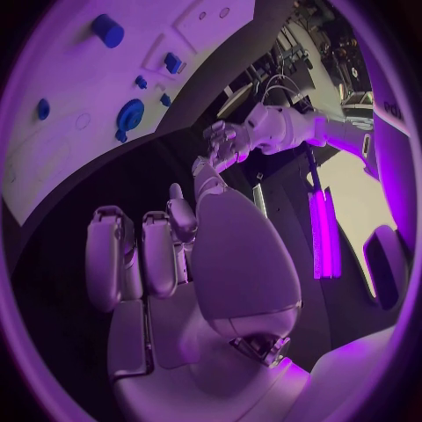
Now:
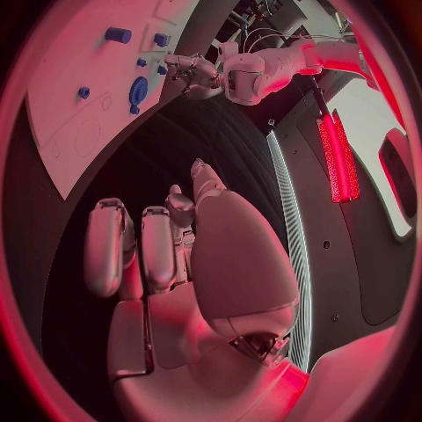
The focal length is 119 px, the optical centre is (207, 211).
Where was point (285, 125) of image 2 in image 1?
[272, 182]
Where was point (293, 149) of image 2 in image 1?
[276, 207]
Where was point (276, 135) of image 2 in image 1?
[262, 189]
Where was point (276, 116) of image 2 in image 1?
[265, 171]
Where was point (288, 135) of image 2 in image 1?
[274, 193]
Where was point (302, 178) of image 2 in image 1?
[282, 237]
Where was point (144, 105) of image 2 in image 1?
[134, 133]
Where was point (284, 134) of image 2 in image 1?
[269, 191]
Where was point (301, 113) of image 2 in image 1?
[289, 174]
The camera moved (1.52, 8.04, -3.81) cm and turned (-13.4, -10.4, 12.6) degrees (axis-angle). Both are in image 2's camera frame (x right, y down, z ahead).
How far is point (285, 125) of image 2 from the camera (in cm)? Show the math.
In image 1: (272, 182)
Lens distortion: too large to triangulate
Depth by eye: about 228.9 cm
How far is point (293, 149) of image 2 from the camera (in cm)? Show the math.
In image 1: (276, 207)
Lens distortion: too large to triangulate
Depth by eye: about 183.3 cm
